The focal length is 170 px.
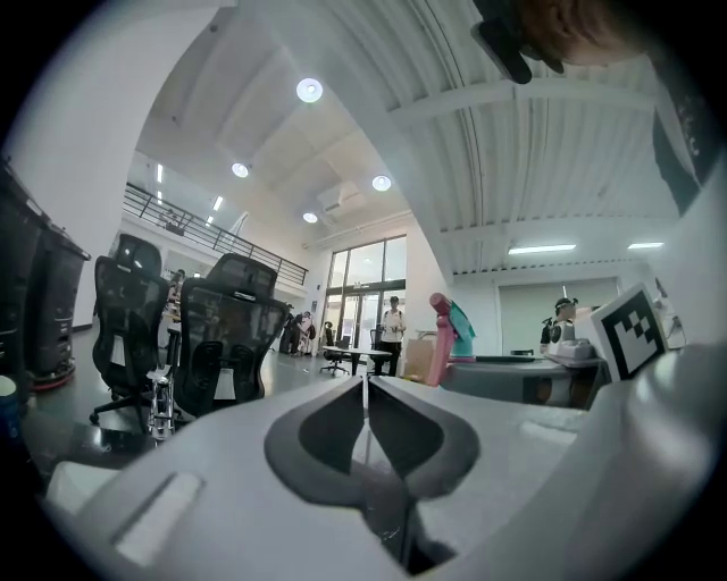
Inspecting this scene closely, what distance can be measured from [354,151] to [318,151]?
3.384ft

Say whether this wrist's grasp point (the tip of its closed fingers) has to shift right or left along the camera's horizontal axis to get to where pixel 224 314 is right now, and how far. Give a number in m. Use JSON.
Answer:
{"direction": "left", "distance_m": 0.622}

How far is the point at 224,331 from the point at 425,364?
3.998 meters

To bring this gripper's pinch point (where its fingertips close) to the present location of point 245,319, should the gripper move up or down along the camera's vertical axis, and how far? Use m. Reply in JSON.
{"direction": "down", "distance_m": 0.080}

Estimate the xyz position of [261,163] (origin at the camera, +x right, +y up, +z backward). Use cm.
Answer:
(-320.0, 394.5, -411.2)

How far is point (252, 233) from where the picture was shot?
16.694ft

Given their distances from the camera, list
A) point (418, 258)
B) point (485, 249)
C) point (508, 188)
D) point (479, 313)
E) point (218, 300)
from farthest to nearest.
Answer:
point (418, 258) > point (479, 313) > point (485, 249) > point (508, 188) > point (218, 300)

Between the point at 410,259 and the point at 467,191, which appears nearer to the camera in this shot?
the point at 467,191

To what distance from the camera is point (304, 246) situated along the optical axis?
22.870ft

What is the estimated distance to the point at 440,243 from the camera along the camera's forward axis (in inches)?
99.37

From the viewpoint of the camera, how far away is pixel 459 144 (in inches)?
47.03

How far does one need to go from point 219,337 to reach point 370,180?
207.99 inches

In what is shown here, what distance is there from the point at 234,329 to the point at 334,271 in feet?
19.704

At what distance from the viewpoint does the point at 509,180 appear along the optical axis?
4.558 feet

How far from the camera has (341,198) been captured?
4.729 meters

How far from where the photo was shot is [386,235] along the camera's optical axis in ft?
18.153

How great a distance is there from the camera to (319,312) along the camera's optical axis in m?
6.168

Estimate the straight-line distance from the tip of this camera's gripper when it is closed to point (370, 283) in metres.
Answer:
5.401

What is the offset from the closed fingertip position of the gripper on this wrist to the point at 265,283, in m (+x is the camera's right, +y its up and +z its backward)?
(-0.490, 0.091, -0.648)

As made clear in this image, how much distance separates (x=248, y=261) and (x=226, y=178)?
6010mm

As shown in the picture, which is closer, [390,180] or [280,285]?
[390,180]

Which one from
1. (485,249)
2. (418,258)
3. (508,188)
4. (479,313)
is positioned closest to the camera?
(508,188)

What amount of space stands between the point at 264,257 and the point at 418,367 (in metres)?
5.877

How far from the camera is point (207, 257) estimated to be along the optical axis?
3.829m

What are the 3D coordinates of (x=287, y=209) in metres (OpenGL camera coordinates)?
(-2.992, 3.170, -5.952)

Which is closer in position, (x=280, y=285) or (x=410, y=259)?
(x=410, y=259)

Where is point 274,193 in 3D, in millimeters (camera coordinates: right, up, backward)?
(-3305, 3557, -5323)
